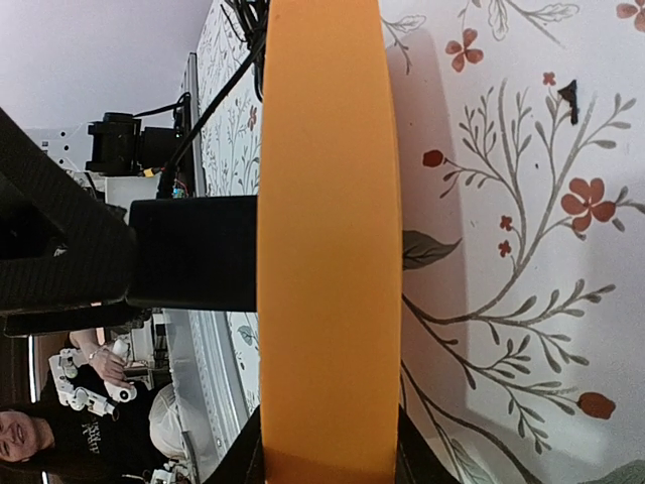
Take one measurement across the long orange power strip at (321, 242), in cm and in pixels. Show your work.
Real span ≈ 3.1 cm
Endpoints: (258, 242), (400, 242)
Span in pixels = 400 − 258 = 142 px
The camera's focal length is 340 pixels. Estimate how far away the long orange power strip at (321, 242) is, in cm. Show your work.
Distance = focal length × real span ÷ span in pixels = 340 × 3.1 ÷ 142 = 7.4 cm
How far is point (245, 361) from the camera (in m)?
0.246
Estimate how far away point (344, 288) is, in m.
0.072
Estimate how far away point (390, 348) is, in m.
0.070
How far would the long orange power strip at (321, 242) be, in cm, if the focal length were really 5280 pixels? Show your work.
Distance = focal length × real span ÷ span in pixels = 5280 × 3.1 ÷ 142 = 115.3 cm
